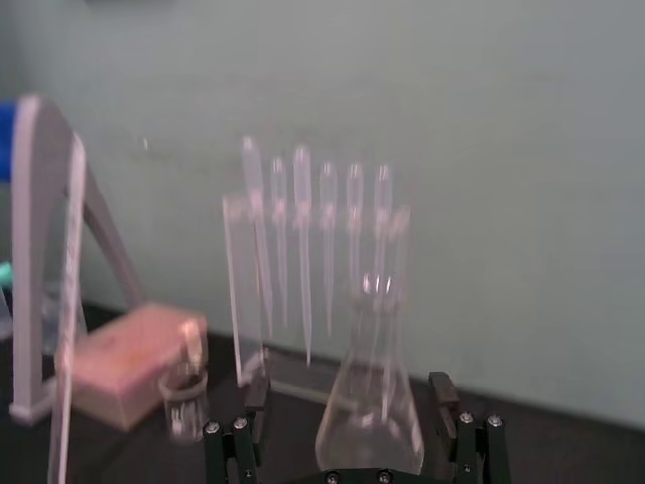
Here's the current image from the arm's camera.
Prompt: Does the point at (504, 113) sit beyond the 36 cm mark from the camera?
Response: Yes

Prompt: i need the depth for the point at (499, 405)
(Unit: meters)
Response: Roughly 0.370 m

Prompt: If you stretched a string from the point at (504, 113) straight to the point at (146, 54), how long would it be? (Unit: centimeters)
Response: Roughly 61.1 cm

